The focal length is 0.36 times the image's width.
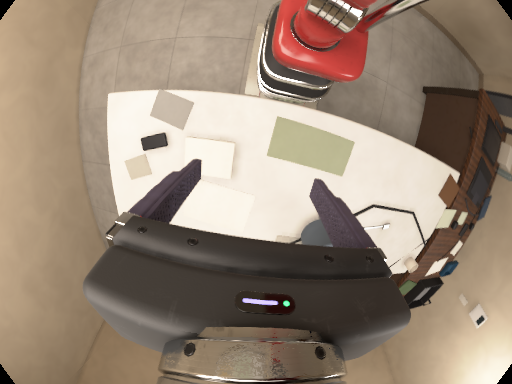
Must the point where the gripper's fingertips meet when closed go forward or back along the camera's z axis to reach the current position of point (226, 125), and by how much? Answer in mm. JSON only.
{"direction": "forward", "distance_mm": 455}

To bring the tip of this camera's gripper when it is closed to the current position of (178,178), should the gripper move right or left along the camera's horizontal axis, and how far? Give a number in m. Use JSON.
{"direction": "left", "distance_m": 0.066}

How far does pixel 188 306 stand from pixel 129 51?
6.375 feet

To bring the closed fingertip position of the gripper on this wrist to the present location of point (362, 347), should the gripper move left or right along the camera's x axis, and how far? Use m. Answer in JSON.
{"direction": "right", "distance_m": 0.041}

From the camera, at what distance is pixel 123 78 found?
44.76 inches

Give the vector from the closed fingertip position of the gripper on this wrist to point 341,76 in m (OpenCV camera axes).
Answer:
(0.286, -0.373, 0.287)

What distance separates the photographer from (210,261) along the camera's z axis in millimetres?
63

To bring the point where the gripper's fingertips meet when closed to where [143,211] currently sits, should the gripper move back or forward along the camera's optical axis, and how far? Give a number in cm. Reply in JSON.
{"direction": "back", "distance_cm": 11.2}

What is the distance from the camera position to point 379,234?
887mm

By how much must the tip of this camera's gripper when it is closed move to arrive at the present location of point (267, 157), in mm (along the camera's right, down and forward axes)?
(43, -119, 508)

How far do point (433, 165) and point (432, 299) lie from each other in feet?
7.961

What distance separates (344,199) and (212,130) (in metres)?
0.646

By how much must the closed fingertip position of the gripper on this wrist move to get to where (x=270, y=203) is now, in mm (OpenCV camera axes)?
(61, 66, 597)

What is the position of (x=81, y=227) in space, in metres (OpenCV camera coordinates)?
(-2.154, 0.438, 1.542)

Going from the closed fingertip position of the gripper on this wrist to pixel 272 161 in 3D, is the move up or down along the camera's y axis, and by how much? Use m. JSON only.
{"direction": "up", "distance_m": 0.104}

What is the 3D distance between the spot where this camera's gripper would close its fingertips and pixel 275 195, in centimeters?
58.6

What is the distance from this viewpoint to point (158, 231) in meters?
0.071

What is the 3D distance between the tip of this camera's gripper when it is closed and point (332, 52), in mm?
559

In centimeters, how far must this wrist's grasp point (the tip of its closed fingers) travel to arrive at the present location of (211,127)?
54.1

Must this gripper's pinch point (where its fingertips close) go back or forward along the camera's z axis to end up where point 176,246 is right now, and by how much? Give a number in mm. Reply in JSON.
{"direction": "back", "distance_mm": 142}
